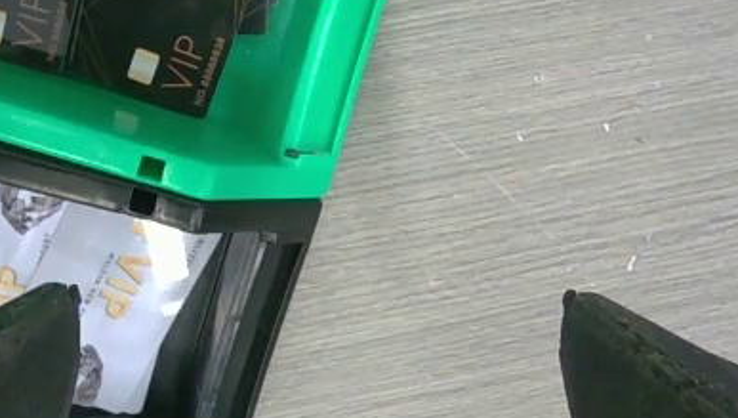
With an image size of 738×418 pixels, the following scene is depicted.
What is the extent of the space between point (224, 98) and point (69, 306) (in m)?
0.163

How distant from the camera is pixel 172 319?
1.026ft

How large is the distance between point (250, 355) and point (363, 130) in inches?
3.64

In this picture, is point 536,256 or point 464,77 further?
point 536,256

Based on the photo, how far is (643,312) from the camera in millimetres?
344

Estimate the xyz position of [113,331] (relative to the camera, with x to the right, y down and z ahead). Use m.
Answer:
(-0.097, 0.046, 0.308)

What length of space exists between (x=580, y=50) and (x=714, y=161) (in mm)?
72

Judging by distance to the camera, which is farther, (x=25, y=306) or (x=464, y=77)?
(x=464, y=77)

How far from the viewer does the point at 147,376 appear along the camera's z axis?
31.7 centimetres

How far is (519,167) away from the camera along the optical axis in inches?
12.68

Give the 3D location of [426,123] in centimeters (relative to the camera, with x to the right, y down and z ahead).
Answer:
(2.1, -3.2, 31.3)

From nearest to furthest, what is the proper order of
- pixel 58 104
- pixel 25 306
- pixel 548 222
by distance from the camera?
pixel 25 306 → pixel 58 104 → pixel 548 222

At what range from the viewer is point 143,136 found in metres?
0.234

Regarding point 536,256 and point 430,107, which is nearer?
point 430,107

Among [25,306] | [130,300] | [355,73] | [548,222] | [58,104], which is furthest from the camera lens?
[548,222]

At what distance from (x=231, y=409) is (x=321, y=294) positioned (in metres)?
0.058

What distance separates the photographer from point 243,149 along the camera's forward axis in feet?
0.848

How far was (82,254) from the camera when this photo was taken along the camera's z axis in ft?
0.977

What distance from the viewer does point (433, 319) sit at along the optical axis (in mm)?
333

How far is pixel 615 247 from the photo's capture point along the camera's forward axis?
0.336 meters

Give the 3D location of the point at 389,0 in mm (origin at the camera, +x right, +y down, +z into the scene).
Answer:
(7, -75, 300)

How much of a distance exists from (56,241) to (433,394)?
0.161m
